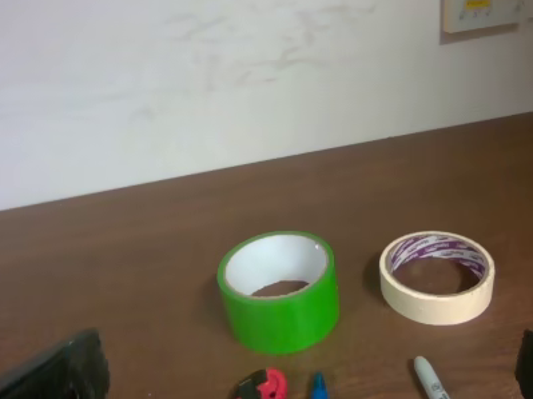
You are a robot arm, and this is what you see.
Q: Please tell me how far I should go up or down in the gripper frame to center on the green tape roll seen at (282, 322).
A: down by 138 millimetres
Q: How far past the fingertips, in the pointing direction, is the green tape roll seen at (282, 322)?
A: around 167 millimetres
